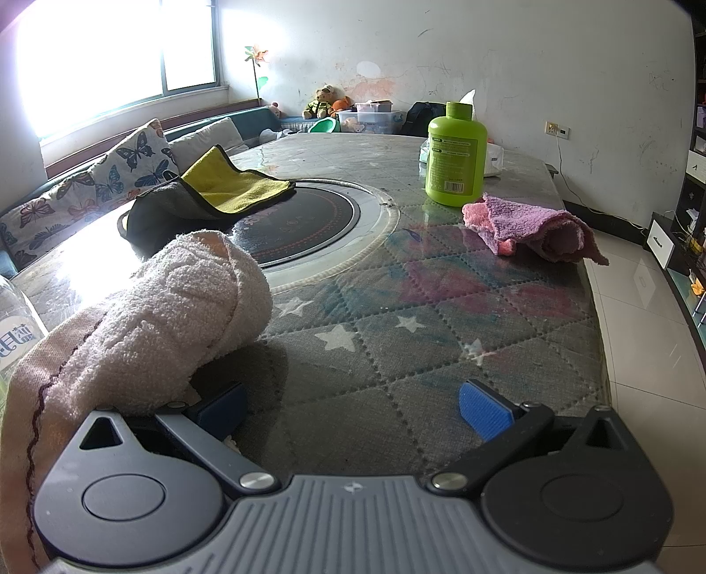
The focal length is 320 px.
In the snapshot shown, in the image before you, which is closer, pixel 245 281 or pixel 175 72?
pixel 245 281

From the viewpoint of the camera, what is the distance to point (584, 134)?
5.069 feet

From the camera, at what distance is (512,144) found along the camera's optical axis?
1.871 m

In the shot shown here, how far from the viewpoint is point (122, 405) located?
0.078 m

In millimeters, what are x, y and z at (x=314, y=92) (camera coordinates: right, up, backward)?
(-303, 1781, -2316)

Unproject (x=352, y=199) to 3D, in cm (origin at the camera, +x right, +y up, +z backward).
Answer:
(0.2, 12.8, -38.1)

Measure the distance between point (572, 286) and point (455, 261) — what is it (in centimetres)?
10.3

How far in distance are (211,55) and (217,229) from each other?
3.435m

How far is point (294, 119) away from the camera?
2.376 meters

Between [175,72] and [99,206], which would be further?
[175,72]

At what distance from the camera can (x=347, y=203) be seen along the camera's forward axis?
0.373 metres

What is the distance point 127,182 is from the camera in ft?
4.571

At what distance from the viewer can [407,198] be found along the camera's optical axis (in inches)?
14.68

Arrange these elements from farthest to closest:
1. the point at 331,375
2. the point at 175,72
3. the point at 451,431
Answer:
the point at 175,72 → the point at 331,375 → the point at 451,431

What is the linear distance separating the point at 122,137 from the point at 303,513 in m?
2.596

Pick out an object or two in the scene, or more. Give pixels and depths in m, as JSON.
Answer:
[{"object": "green lidded bottle", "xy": [456, 154], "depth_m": 0.310}, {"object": "round black hob", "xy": [304, 225], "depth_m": 0.328}, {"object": "purple-pink rag", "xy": [533, 227], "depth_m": 0.232}]

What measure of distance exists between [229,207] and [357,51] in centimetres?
241.4

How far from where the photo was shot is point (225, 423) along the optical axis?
101mm
